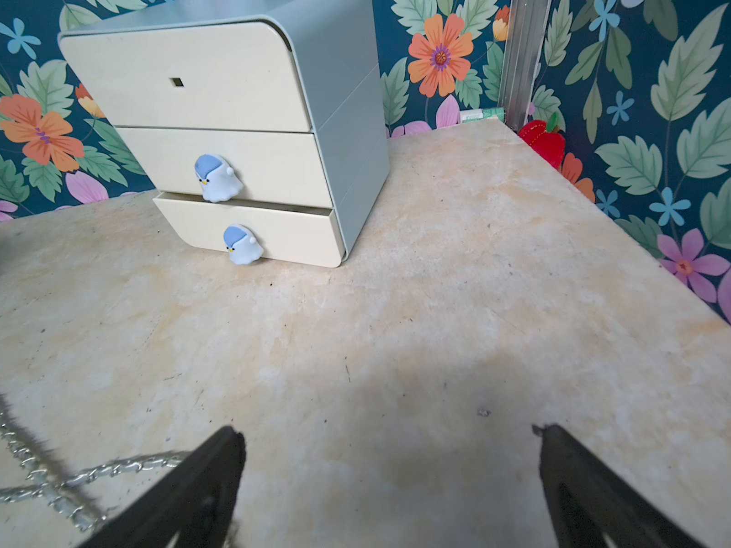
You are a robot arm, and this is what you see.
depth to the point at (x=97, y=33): 190 millimetres
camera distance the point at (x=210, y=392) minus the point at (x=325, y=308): -32 millimetres
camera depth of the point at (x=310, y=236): 244 millimetres
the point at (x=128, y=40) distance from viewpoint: 184 millimetres
